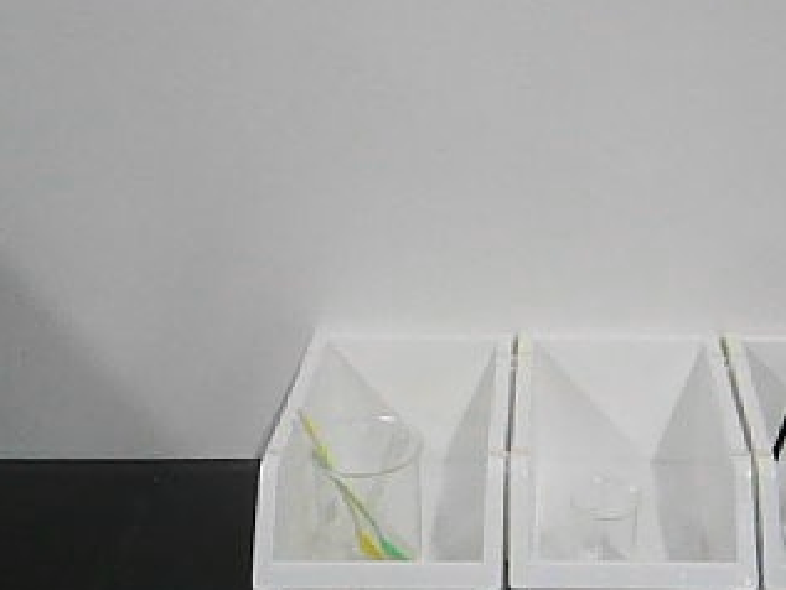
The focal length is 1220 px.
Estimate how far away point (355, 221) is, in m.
0.900
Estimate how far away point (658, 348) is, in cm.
93.0
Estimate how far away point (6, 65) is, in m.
0.860
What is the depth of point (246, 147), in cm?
87.4
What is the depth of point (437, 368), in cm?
93.8
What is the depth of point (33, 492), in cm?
94.3
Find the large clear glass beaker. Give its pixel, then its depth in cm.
(360, 467), 95.8 cm
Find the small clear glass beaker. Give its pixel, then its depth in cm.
(603, 504), 90.4 cm
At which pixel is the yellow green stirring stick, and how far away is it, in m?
(373, 539), 0.863 m
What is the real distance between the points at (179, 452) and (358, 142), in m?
0.303
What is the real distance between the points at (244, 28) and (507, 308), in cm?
27.7
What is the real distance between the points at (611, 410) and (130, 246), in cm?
38.4
